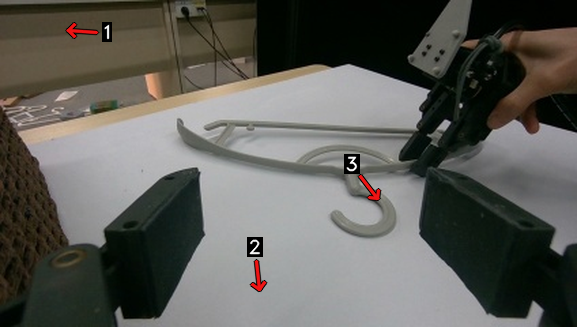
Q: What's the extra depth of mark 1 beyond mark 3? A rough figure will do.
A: about 97 cm
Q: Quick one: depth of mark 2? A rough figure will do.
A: about 22 cm
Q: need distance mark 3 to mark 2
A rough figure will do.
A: about 15 cm
